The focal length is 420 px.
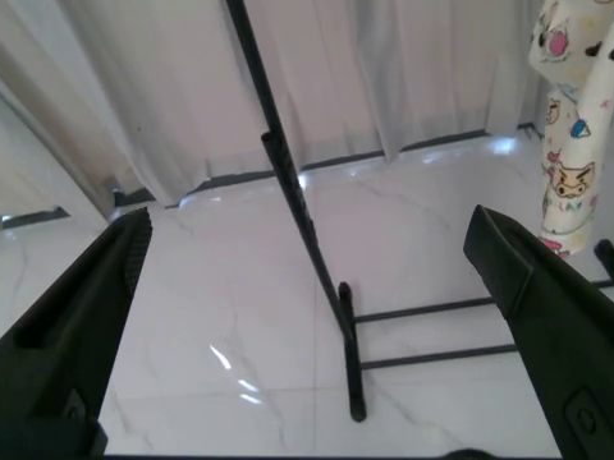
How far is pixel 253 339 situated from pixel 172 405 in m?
0.300

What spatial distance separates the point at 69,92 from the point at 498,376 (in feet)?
5.194

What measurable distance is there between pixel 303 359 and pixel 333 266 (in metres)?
0.325

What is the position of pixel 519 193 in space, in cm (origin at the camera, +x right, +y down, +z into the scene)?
(68.1, -11.7, 138.8)

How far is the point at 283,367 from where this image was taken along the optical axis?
1.173 m

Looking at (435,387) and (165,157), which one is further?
(165,157)

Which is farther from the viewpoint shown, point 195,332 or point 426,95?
point 426,95

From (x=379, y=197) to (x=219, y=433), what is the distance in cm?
92.5

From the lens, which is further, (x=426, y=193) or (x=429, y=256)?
(x=426, y=193)

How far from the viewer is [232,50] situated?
1.305m

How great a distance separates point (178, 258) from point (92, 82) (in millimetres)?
669

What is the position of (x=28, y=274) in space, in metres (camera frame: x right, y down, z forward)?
(-1.186, 0.188, 1.682)

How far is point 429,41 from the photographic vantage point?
1344 mm

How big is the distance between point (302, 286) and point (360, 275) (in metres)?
0.185

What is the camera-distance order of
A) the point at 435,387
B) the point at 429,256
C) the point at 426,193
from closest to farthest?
the point at 435,387
the point at 429,256
the point at 426,193

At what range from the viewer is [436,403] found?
40.66 inches

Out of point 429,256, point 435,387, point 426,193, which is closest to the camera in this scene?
point 435,387

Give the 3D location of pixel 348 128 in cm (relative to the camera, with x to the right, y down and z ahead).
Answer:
(15.3, -38.3, 158.5)

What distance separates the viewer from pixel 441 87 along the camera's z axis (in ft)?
4.847

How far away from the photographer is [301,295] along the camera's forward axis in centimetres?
131.9

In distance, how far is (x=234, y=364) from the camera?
1.211 meters

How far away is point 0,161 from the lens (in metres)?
1.610

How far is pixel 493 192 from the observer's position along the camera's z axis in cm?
141.3
